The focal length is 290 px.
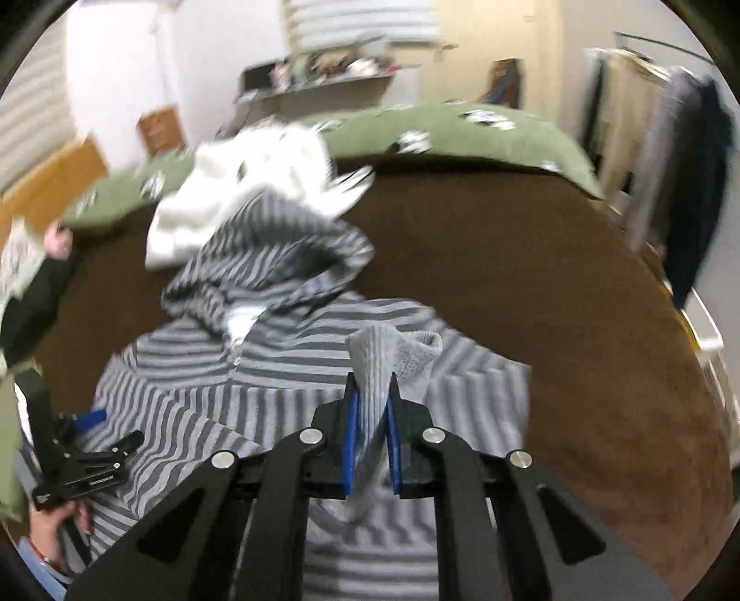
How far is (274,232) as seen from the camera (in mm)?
413

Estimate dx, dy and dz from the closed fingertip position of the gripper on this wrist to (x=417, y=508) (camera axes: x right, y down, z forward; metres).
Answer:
(0.036, 0.112, 0.043)

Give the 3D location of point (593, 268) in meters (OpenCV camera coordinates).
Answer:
(0.339, -0.060, 0.329)

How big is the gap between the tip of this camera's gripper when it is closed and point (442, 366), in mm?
143

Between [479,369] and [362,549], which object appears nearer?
[362,549]

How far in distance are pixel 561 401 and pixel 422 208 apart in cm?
39.0

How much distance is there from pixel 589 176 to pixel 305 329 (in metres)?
0.814

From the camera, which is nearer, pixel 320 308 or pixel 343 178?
pixel 320 308

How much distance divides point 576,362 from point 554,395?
0.175 feet

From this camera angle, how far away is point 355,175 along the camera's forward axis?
543 millimetres

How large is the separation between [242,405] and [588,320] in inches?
15.64

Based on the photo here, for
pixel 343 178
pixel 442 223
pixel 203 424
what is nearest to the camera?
pixel 203 424

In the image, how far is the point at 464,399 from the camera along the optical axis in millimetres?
226

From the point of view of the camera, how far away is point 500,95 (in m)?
1.201

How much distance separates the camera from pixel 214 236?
42.7 cm

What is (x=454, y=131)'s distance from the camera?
0.549m

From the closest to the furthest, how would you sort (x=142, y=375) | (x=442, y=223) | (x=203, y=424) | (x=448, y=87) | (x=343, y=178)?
(x=203, y=424), (x=142, y=375), (x=442, y=223), (x=343, y=178), (x=448, y=87)

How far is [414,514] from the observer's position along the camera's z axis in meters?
0.169

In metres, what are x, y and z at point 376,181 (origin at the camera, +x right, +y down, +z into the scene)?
(0.018, -0.281, 0.589)

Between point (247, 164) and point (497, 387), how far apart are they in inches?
21.46

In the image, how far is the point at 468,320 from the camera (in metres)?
0.301

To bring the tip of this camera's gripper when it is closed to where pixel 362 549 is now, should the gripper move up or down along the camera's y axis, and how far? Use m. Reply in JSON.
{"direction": "down", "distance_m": 0.138}

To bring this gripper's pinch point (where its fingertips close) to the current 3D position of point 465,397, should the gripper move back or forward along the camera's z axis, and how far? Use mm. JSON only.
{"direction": "forward", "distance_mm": 97}

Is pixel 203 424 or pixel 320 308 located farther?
pixel 320 308

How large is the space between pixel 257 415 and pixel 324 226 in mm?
287

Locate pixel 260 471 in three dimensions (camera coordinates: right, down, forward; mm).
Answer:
(-29, 44, 64)

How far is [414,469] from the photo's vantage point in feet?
0.217
